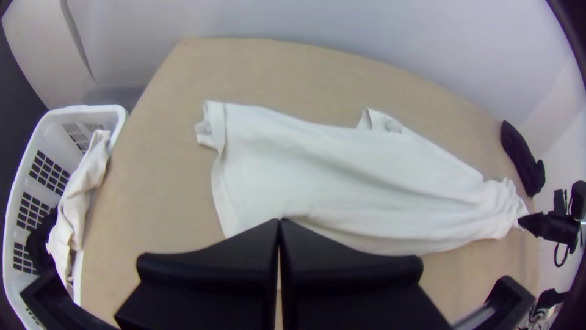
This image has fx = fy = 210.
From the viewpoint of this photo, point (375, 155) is 28.9 cm away.
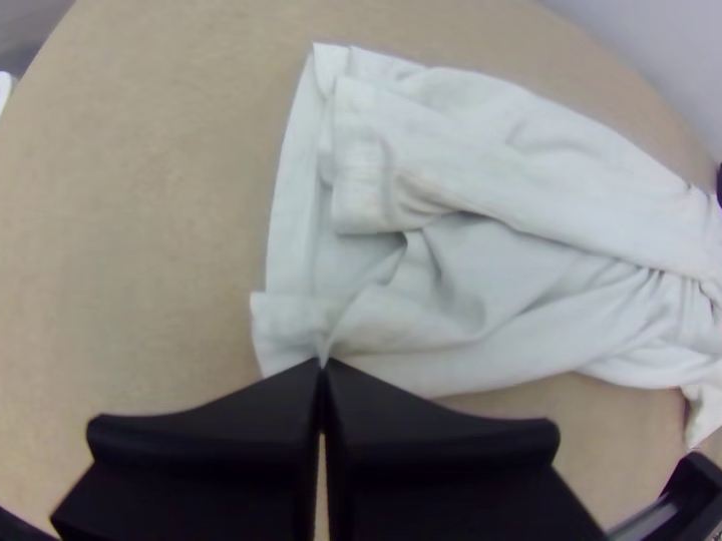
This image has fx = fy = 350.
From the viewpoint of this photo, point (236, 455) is 3.4 cm away.
